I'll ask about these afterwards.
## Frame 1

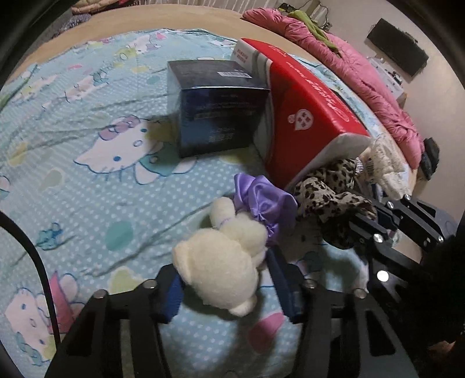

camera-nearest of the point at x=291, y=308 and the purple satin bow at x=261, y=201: the point at x=291, y=308
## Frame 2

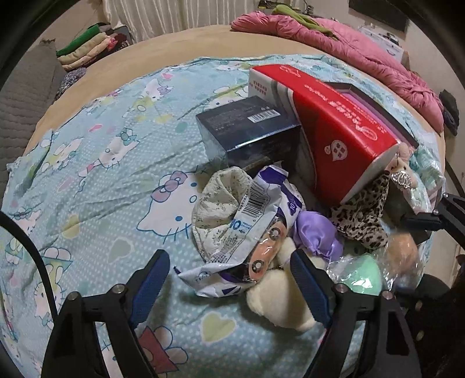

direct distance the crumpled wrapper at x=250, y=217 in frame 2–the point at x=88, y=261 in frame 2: 17.6 cm
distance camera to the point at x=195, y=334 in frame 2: 11.4 cm
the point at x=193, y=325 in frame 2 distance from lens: 11.8 cm
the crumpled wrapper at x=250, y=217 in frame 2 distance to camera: 12.6 cm
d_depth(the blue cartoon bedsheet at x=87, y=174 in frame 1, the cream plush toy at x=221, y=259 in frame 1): 2.4 cm
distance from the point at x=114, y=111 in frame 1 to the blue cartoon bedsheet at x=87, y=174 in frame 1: 8.7 cm
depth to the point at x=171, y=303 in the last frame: 12.6 cm
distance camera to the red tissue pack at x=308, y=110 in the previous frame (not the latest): 10.8 cm
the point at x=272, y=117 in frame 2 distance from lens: 14.5 cm
